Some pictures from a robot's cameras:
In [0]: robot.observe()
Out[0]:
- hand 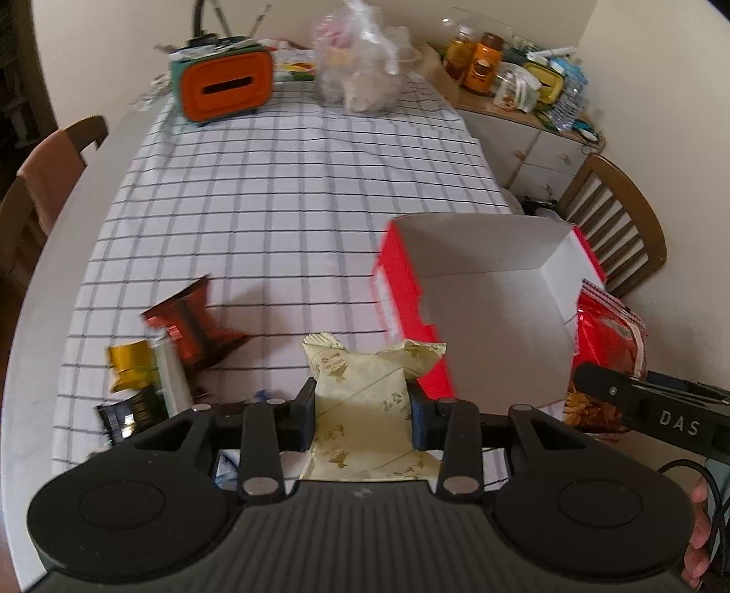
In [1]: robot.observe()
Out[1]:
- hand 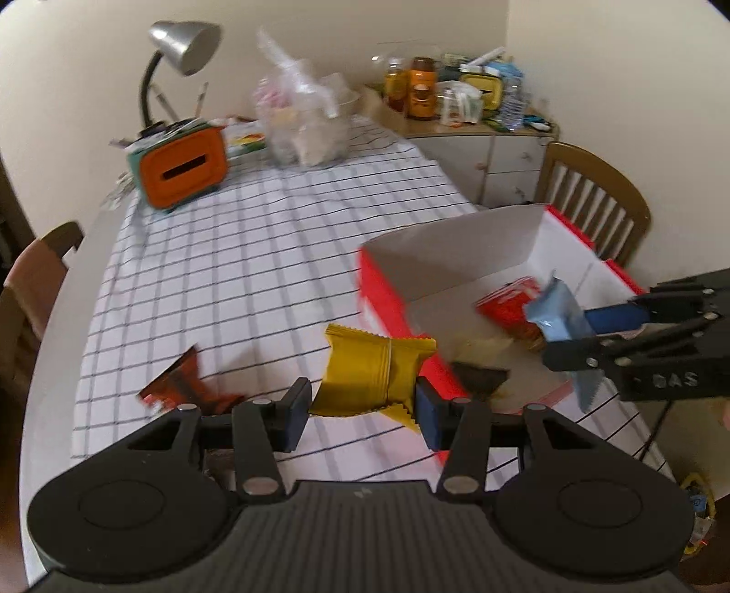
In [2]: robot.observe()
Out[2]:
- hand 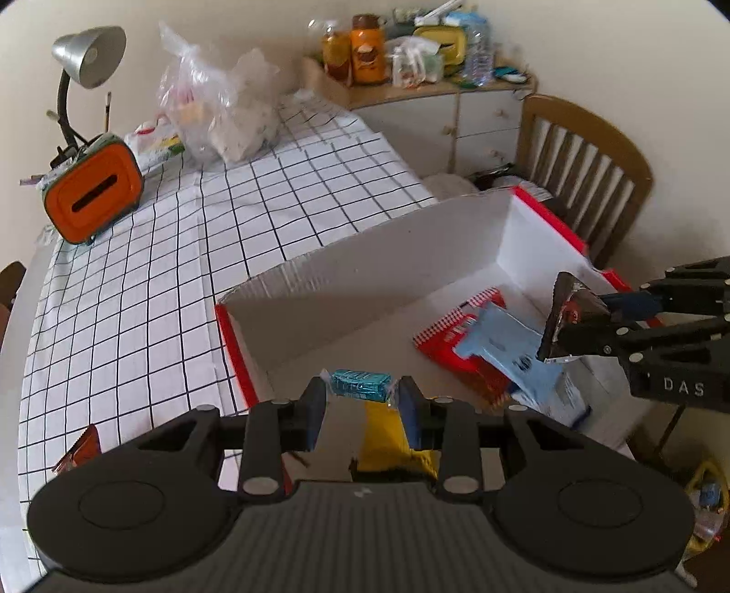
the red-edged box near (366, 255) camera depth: 268mm.
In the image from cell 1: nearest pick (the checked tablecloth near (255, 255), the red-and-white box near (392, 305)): The red-and-white box.
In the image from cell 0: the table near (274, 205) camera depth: 466mm.
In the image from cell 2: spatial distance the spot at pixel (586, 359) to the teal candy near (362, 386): 254mm.
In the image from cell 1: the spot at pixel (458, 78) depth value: 894mm.
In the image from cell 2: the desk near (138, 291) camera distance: 389mm.
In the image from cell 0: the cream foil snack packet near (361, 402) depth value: 122mm.
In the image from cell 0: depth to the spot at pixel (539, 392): 381mm.
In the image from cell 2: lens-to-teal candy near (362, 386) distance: 143mm.
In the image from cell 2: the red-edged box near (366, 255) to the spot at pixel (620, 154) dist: 767mm.
